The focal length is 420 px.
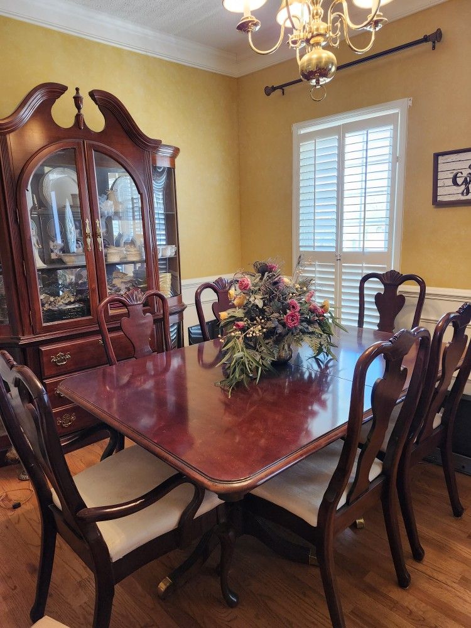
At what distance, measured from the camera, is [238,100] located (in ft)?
12.5

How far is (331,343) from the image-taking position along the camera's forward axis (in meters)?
1.87

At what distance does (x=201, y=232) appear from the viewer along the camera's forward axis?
374 cm

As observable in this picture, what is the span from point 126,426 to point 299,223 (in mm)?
2586

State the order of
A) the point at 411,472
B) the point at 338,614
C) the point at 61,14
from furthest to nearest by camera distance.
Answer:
the point at 61,14
the point at 411,472
the point at 338,614

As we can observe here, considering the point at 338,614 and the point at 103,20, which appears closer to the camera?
the point at 338,614

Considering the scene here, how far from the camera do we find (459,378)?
1.88 m

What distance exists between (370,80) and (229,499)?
2.95 m

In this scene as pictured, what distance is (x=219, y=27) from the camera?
10.2 ft

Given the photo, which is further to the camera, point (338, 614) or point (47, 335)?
point (47, 335)

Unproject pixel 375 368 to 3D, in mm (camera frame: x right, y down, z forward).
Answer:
(592, 233, 1788)

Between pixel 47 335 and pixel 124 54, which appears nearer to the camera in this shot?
pixel 47 335

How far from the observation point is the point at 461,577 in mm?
1670

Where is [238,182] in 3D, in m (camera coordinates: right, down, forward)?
(0.03, -1.24, 3.98)

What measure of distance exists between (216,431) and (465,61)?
262 centimetres

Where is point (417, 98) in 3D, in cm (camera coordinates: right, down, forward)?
(118, -139, 272)

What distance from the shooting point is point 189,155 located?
3557 millimetres

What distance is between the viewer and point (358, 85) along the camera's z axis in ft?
9.84

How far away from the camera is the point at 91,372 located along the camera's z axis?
1.94 meters

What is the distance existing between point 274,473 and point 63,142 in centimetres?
224

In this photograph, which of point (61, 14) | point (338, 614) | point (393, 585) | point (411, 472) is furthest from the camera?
point (61, 14)

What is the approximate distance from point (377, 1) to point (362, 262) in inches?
72.3

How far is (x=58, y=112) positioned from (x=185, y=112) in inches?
43.1
